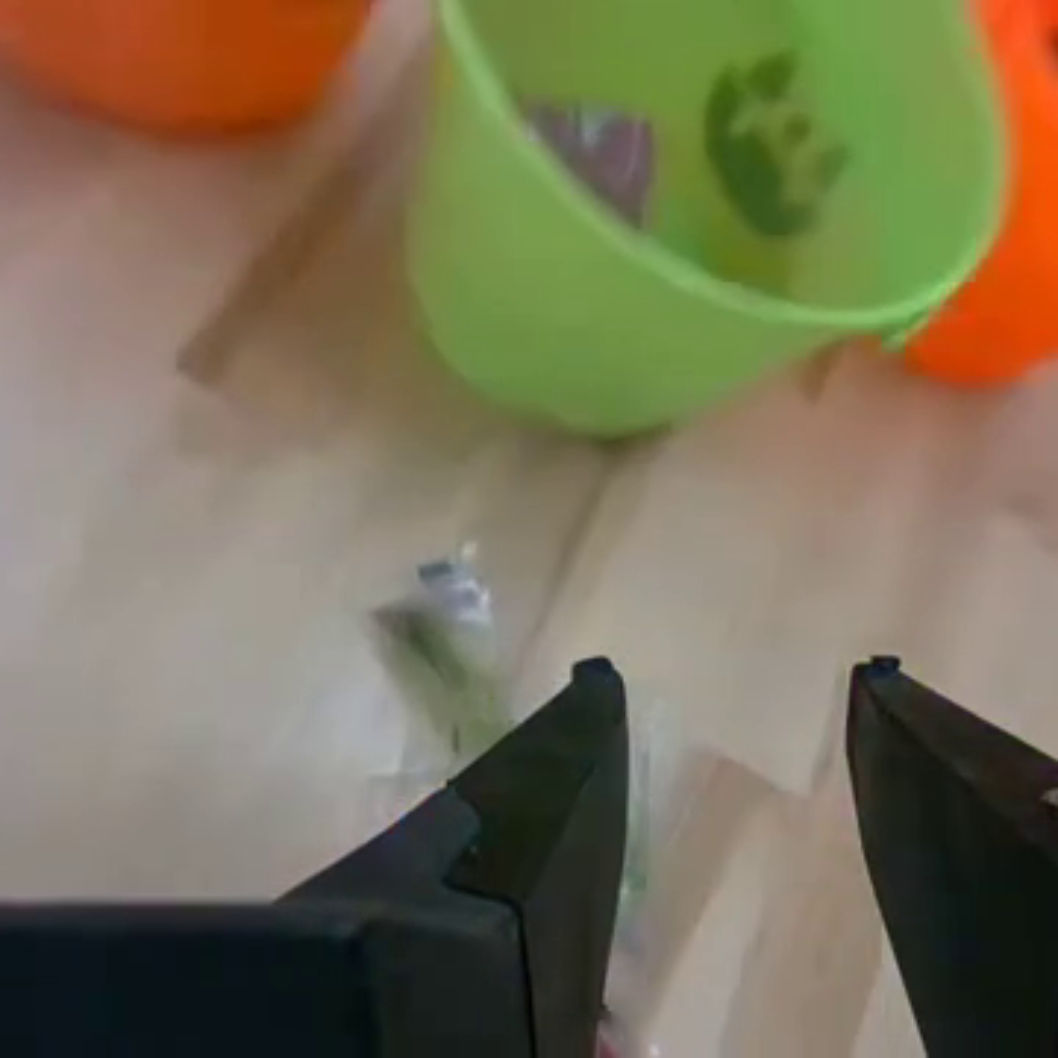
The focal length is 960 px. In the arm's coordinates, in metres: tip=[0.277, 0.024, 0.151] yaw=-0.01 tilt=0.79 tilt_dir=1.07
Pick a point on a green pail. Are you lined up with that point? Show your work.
Green pail: pixel (706, 177)
Going straight down, the gripper lands at: (433, 792)
Offset right in the image ≈ 0.072 m
Offset up in the image ≈ 0.201 m
Image right, in the arm's axes = (cos(yaw), sin(yaw)) = (cos(-0.01), sin(-0.01)) = (1.000, -0.010)
Image up, in the arm's axes = (-sin(yaw), cos(yaw)) = (0.010, 1.000)
Move = offset right × image right + offset up × image up = 0.072 × (1.000, -0.010) + 0.201 × (0.010, 1.000) = (0.074, 0.200) m
Goal = tip + move = (0.277, 0.024) + (0.074, 0.200) = (0.351, 0.224) m
Length of the move = √(0.074² + 0.200²) = 0.213 m
Lined up (within 0.02 m)? 0.213 ≥ 0.02, so no
